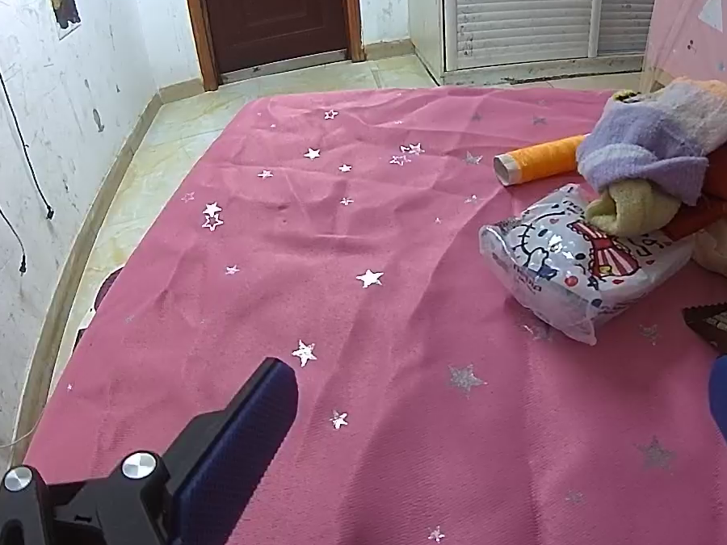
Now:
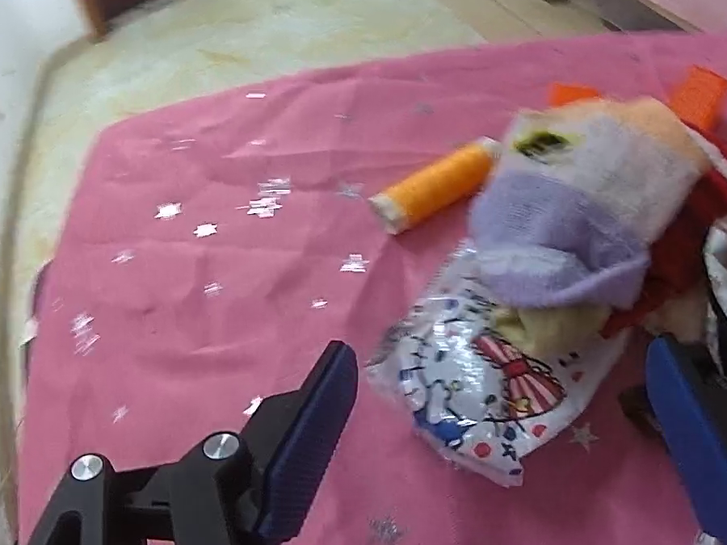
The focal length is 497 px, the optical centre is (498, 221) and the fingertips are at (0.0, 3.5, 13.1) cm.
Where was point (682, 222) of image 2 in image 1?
out of view
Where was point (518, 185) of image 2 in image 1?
[615, 116]
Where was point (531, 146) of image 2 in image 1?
[625, 96]
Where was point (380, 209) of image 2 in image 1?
[500, 162]
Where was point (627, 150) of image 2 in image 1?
[694, 96]
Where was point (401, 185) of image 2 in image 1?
[519, 150]
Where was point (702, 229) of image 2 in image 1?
out of view
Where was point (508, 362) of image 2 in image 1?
[596, 238]
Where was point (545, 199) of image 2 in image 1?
[635, 118]
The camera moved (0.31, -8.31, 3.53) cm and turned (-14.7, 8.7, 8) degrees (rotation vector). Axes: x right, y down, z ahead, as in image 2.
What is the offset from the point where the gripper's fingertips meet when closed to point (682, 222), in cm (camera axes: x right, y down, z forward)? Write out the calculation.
Same point in image 1: out of view, so can't triangulate
Depth by eye ≈ 13.9 cm
Right of the camera ≈ 5.4 cm
Down from the camera ≈ 0.0 cm
Offset = (right, down, depth) − fingertips = (5.4, 0.0, 13.9) − (0.0, 3.5, 13.1) = (5.4, -3.5, 0.8) cm
Would closing now pinch that exact spot? no
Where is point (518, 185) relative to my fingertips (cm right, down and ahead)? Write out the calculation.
Same point in image 1: (615, 116)
Lens distortion: small
Without the rotation = (615, 116) rotated by (14.7, -8.7, -8) degrees = (519, -35)
Disparity in y = -35 − 185 = -220 px
Pixels from centre = -35 − 221 = -256 px
Depth = (focal length × move down − pixels from centre × move ahead) / disparity = (497 × (-8.31) − (-256) × 3.53) / (-220) = (-4130.07 − (-903.68)) / (-220) = -3226.39 / (-220) = 14.7 cm
Right of the camera = (x − centre x) × depth / focal length = (518 − 498) × 14.7 / 497 = 0.6 cm
Down from the camera = (y − centre y) × depth / focal length = (185 − 221) × 14.7 / 497 = -1.1 cm
Offset = (right, down, depth) − fingertips = (0.6, -1.1, 14.7) − (0.0, 3.5, 13.1) = (0.6, -4.6, 1.6) cm
Would closing now pinch that exact spot? no
